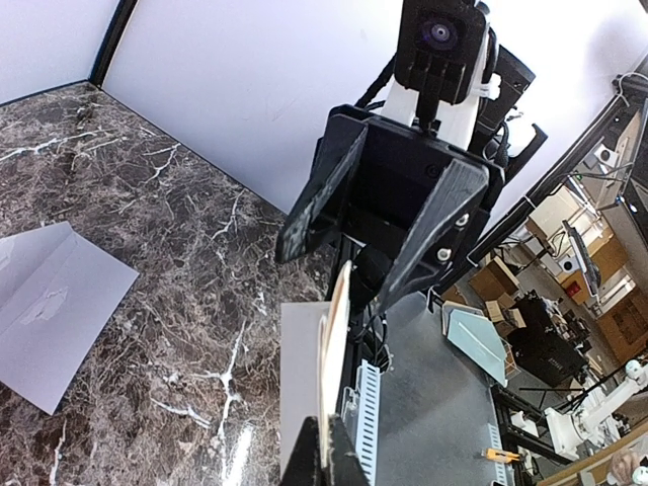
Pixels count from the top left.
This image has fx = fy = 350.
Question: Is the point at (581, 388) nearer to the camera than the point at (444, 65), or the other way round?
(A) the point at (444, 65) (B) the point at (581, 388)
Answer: A

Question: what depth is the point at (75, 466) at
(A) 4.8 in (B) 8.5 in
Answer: B

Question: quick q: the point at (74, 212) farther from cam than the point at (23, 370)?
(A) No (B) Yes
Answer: B

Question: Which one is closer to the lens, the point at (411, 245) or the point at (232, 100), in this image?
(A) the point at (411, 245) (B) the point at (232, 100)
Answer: A

